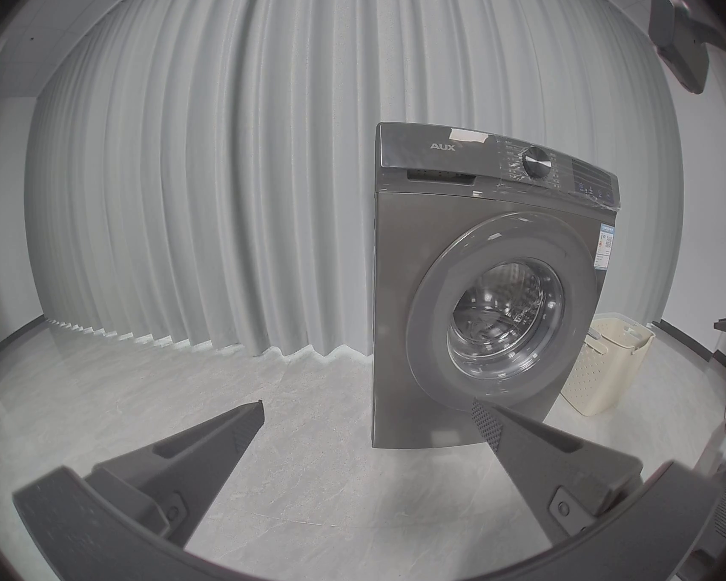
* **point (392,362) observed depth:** 47.4 centimetres.
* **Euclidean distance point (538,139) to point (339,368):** 140.3 centimetres.
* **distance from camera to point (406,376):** 48.5 centimetres.
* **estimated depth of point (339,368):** 100.0 centimetres.
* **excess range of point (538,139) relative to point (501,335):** 13.6 centimetres.
